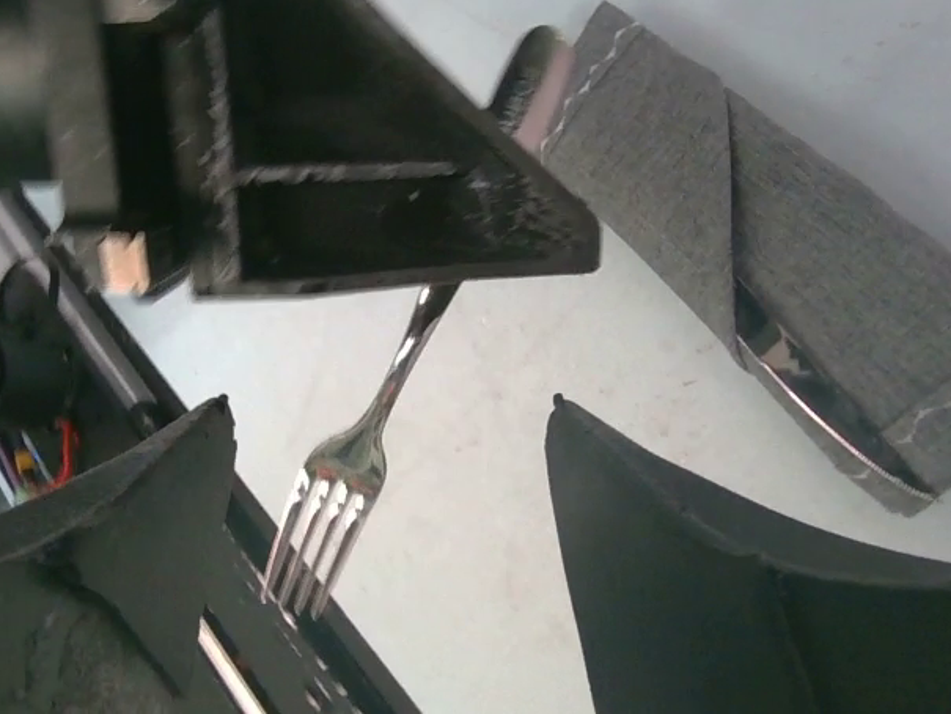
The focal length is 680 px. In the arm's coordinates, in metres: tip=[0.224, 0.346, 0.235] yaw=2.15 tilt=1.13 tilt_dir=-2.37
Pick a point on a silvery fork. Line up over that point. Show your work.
Silvery fork: at (341, 478)
Where the gripper would land: (551, 449)
Gap right in the image ≈ -0.028 m
Gap up in the image ≈ -0.014 m
Image right, in the arm's axes = (cos(yaw), sin(yaw)) = (cos(2.15), sin(2.15)) = (-0.547, 0.837)
Image up, in the arm's axes = (-sin(yaw), cos(yaw)) = (-0.837, -0.547)
Move = gap right · image right + gap up · image up = -0.028 · (-0.547, 0.837) + (-0.014) · (-0.837, -0.547) = (0.027, -0.016) m
New position = tip + move = (0.224, 0.346) + (0.027, -0.016) = (0.251, 0.330) m
Distance to move = √(0.027² + (-0.016)²) = 0.031 m
Lined up already (within 0.02 m)? 0.031 ≥ 0.02, so no
